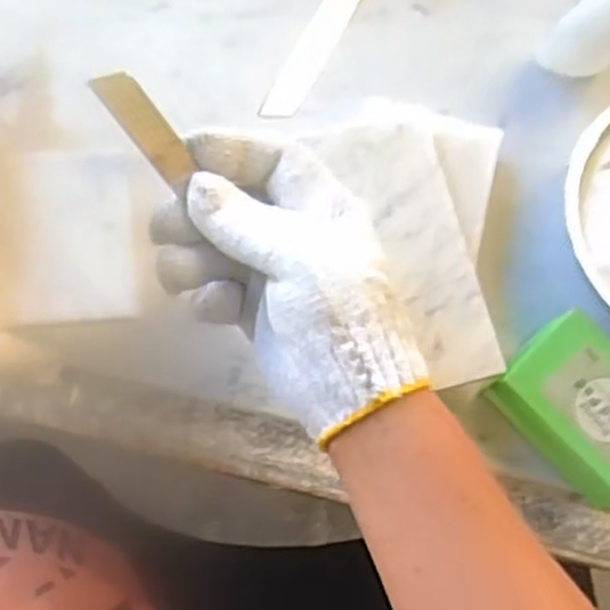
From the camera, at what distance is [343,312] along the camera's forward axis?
34.4cm

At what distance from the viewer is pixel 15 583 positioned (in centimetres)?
46.4

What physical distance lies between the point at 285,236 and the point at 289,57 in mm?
190

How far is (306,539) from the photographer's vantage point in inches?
22.41

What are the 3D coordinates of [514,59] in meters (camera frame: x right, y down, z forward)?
(0.115, -0.134, 0.528)

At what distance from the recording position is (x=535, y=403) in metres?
0.448

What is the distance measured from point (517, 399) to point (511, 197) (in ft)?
0.405

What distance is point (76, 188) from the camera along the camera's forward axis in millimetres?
352

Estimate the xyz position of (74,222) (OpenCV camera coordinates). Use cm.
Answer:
(-10.1, -3.4, 34.8)

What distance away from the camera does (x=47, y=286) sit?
340 millimetres

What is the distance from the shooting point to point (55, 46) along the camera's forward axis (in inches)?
18.39

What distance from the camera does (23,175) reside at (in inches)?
13.64

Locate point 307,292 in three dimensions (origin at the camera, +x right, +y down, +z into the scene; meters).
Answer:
(-0.001, -0.003, 0.346)

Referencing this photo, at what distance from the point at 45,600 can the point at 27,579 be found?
17 millimetres

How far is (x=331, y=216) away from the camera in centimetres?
37.4
